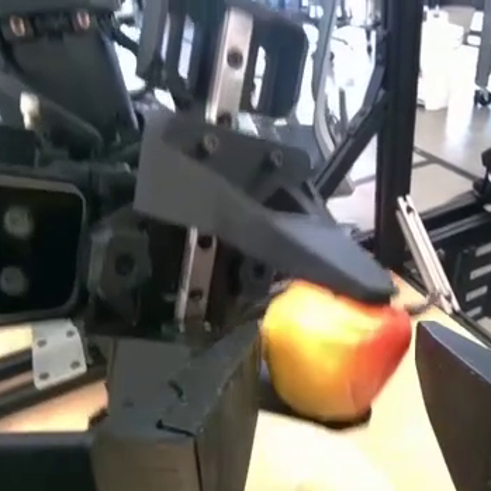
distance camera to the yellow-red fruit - 8.9 centimetres
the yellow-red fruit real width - 2.8 centimetres
